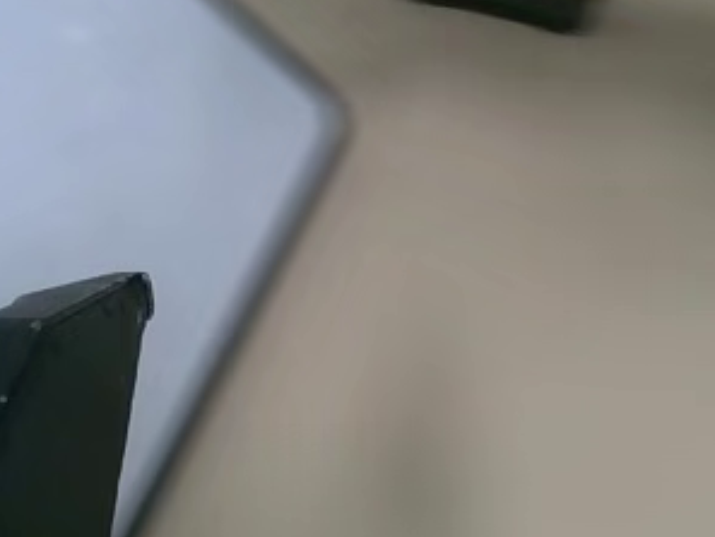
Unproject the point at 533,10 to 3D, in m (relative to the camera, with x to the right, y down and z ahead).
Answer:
(0.057, -0.084, 0.304)

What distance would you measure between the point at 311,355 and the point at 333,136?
0.075m

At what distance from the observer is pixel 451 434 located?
0.713ft

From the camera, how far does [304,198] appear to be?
262 millimetres

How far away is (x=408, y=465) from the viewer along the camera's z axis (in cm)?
21.3

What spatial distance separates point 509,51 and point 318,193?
0.086 metres

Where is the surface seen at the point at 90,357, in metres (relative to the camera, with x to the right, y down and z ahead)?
(-0.024, 0.008, 0.086)

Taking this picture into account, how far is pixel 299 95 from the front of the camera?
0.286 metres

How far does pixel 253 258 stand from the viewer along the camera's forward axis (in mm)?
251

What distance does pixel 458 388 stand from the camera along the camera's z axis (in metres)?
0.225

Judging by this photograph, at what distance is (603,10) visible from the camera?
313 millimetres

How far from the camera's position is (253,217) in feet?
0.854

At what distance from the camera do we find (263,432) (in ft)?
0.719

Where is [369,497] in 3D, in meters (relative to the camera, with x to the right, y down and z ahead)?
(0.003, 0.050, 0.209)
